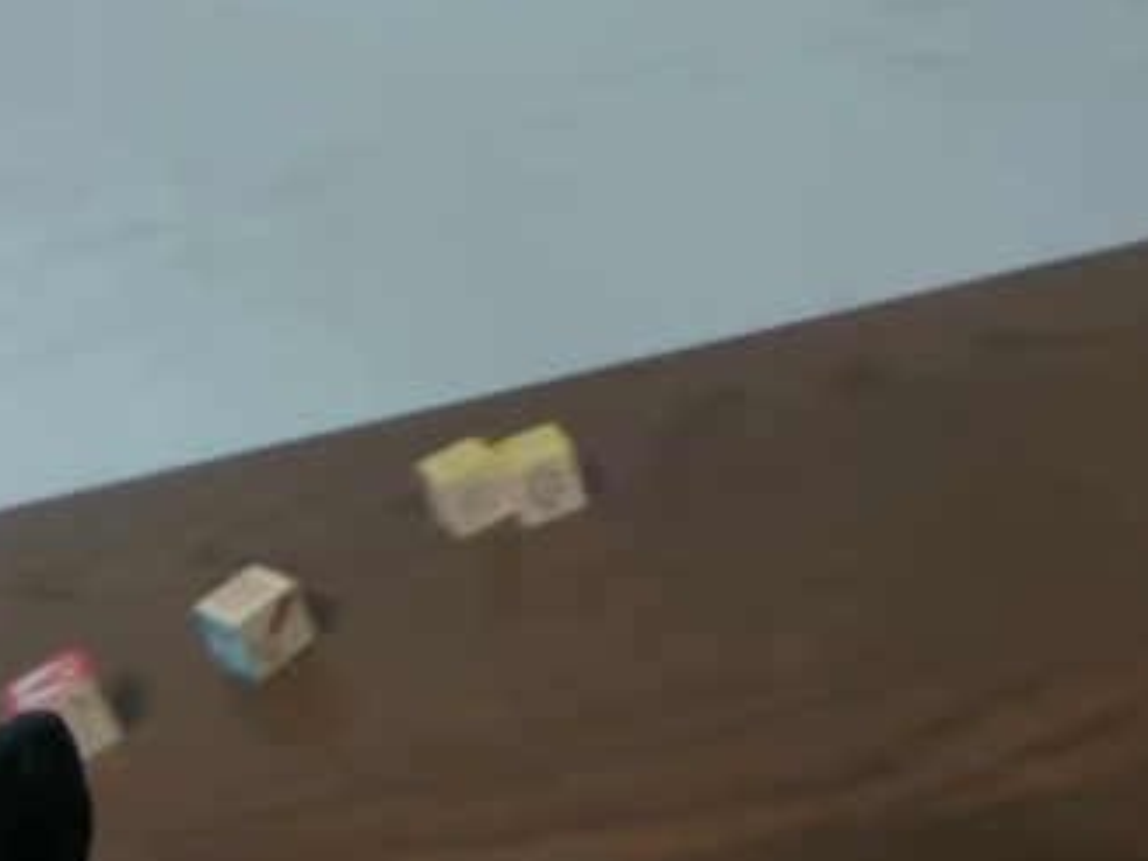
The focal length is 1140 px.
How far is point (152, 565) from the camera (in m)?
0.550
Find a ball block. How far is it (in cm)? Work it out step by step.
Position in the image: (68, 670)
Edges: (39, 669), (93, 759)
Apparent span = sqrt((93 - 39)^2 + (759 - 669)^2) = 105 px
Actual span: about 4.0 cm
Depth = focal length * actual span / apparent span = 1140 * 4.0 / 105 = 43.4 cm
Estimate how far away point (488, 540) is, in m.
0.499
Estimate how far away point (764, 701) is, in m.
0.369
